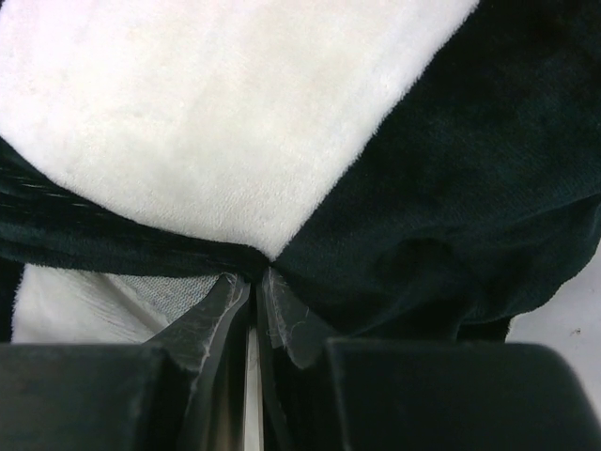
How far off is the spot at pixel 56,31 from the spot at pixel 450,156 (m)?

0.150 metres

Quick one: depth of the spot at pixel 222,50 (m)?

0.134 metres

Which is further off, the spot at pixel 594,209 or the spot at pixel 450,156?

The spot at pixel 594,209

Estimate the distance that separates the spot at pixel 222,50 and the spot at pixel 594,209. Answer in m.

0.145 metres

